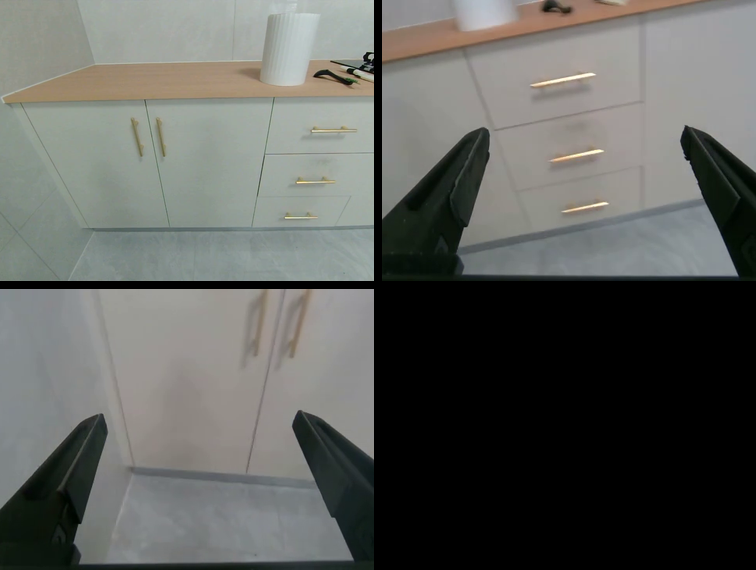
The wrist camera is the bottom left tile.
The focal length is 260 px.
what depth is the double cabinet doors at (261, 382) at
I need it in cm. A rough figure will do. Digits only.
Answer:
66
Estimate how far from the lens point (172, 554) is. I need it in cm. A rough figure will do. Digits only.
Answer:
81
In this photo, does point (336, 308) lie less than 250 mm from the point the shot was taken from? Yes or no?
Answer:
No.
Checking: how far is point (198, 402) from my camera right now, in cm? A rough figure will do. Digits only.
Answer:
72
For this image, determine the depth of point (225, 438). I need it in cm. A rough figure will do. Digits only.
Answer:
80
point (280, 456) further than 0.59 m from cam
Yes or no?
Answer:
Yes.
